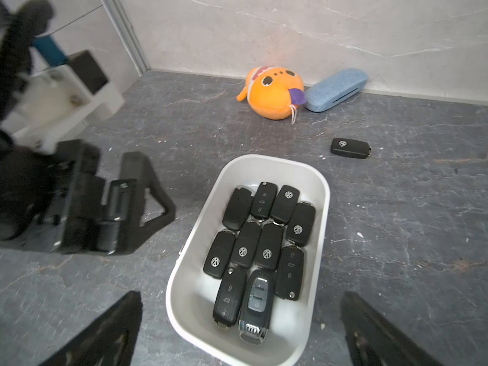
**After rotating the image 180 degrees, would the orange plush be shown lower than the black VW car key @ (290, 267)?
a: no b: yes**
b

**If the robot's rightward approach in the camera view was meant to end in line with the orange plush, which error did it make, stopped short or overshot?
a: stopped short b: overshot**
a

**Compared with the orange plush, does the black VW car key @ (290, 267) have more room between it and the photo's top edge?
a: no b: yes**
b

